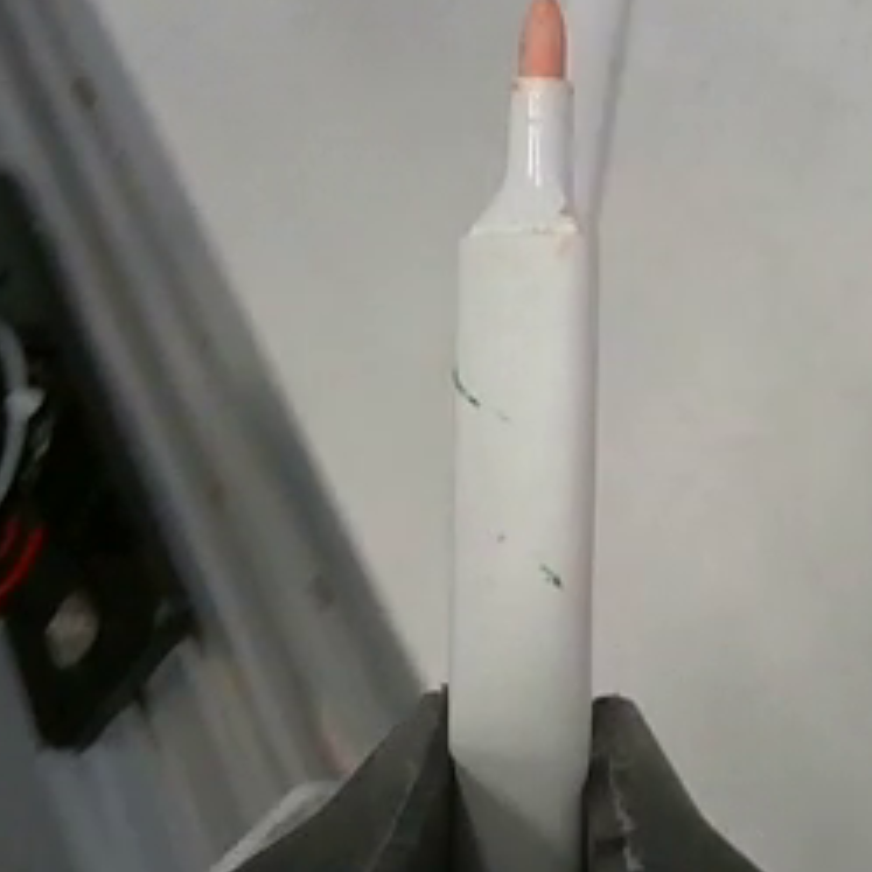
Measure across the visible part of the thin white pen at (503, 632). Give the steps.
True span ≈ 1.2 cm
Edges: (453, 632), (586, 634)
Span in pixels = √((586 − 453)² + (634 − 632)²) = 133 px
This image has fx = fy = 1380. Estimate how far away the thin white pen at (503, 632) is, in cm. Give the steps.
Distance = focal length × true span / span in pixels = 1380 × 1.2 / 133 = 12.5 cm
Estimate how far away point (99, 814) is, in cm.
38.9
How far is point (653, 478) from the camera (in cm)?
28.2
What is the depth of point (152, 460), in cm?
39.6
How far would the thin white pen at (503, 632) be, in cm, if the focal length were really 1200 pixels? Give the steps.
Distance = focal length × true span / span in pixels = 1200 × 1.2 / 133 = 10.8 cm
